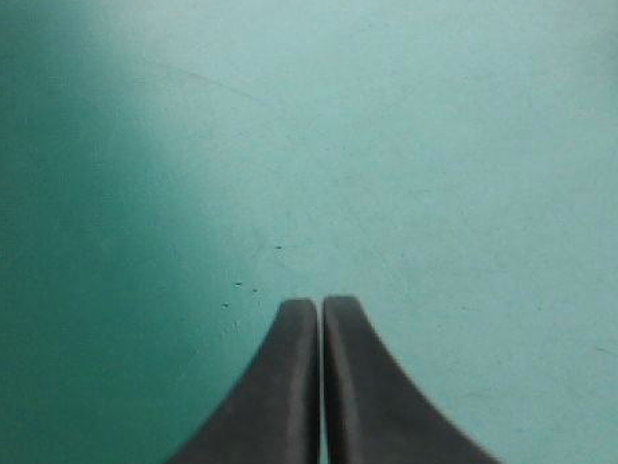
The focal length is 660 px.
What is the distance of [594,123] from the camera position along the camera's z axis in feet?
1.241

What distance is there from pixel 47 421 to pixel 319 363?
28.2 centimetres

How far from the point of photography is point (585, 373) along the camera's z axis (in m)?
0.300

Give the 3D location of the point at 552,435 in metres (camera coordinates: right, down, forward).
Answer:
(0.102, 0.084, 0.288)

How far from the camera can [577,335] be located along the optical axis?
0.310m

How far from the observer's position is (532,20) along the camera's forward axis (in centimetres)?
43.8

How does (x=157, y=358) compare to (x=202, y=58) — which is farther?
(x=202, y=58)

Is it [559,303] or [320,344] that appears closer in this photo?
[320,344]

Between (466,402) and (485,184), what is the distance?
0.124 metres

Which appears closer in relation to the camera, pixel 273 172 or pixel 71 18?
pixel 273 172

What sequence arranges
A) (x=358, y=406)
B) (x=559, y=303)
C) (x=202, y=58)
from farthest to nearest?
(x=202, y=58)
(x=559, y=303)
(x=358, y=406)

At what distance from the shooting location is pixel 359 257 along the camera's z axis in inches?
14.10

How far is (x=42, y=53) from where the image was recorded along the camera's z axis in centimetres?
53.8

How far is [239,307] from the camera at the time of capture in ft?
1.167

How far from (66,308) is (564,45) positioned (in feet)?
1.124

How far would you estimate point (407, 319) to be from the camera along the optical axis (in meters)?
0.332

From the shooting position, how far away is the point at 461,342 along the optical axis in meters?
0.320

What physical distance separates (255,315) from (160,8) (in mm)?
312

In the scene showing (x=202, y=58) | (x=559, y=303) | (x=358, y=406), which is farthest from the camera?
(x=202, y=58)

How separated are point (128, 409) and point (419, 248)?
0.548ft

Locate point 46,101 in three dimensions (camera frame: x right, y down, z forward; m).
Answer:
(-0.198, -0.098, 0.497)

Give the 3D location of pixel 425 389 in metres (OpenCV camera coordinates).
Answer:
(0.053, 0.071, 0.310)

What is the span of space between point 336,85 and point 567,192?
0.167 m
